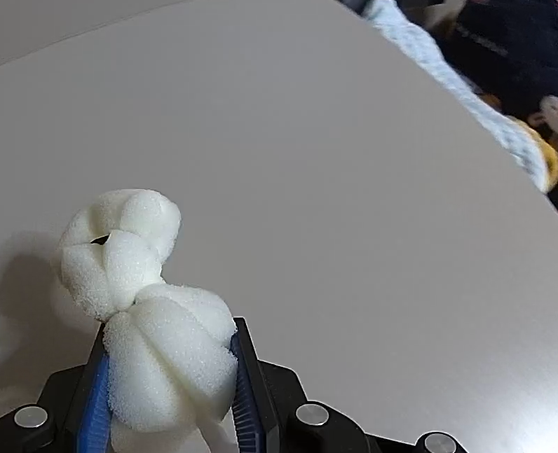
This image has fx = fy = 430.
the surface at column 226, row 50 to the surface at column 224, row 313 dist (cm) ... 19.5
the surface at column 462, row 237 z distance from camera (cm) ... 20.0
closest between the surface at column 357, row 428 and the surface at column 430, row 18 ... surface at column 357, row 428
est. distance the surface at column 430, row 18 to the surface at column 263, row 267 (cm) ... 41.5
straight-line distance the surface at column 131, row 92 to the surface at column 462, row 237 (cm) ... 19.0
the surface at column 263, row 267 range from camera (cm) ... 17.7
